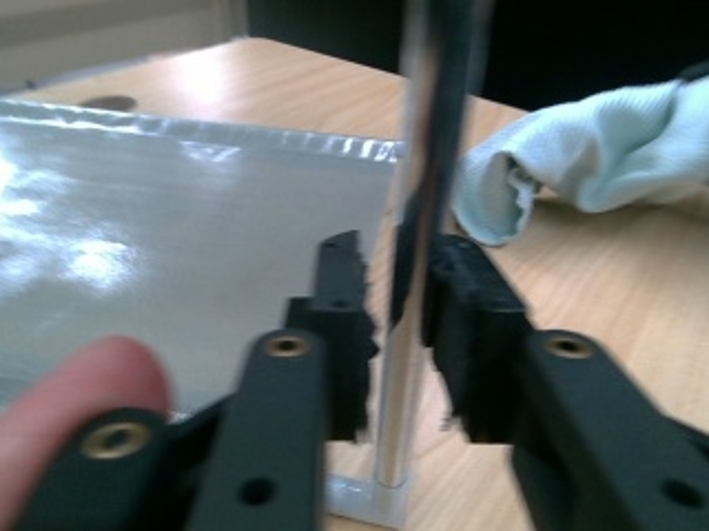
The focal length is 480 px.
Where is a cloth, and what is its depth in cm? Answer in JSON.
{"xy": [619, 149], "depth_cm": 28.3}
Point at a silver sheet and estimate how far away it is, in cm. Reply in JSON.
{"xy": [83, 224], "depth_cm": 27.5}
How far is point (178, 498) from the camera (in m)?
0.061
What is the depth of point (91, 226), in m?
0.274
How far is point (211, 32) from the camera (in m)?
1.753
